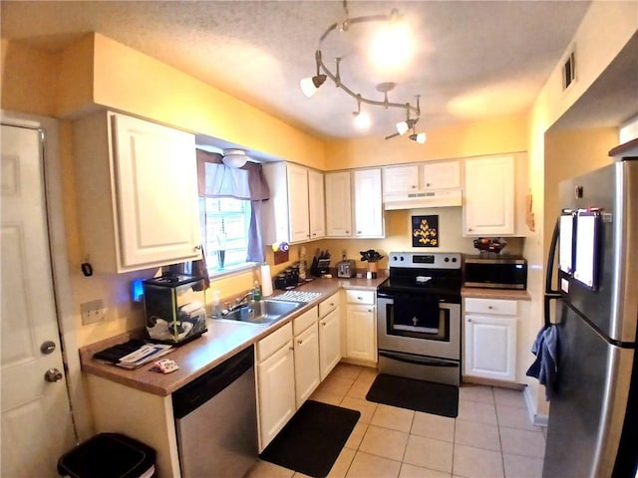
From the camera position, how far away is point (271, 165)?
3.02m

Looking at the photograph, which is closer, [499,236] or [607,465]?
[607,465]

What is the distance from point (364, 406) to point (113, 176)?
8.10 feet

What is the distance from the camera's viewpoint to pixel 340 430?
236cm

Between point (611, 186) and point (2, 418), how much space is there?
262 centimetres

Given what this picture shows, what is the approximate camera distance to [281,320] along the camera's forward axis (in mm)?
2227

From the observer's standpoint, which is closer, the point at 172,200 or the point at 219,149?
the point at 172,200

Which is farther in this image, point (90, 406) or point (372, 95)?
point (372, 95)

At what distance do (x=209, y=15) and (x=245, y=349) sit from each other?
1708 mm

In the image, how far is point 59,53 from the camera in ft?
5.11

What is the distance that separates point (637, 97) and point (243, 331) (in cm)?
253

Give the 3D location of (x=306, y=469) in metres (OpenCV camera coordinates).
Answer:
(-0.08, 1.48, 2.02)

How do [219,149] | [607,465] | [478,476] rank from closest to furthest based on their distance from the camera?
[607,465], [478,476], [219,149]

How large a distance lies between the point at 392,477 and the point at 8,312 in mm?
2246

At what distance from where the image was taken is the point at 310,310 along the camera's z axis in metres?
2.63

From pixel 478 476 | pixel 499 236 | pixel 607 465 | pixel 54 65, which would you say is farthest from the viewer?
pixel 499 236

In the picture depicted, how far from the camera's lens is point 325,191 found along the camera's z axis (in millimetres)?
3717

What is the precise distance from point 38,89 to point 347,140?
267cm

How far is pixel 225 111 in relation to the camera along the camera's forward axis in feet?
7.08

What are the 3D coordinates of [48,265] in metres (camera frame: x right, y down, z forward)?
(-1.34, 0.13, 1.56)

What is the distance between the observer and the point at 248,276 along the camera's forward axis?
2.89 m

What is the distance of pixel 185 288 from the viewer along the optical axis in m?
1.86

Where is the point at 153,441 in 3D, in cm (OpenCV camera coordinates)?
(-80, 97, 151)
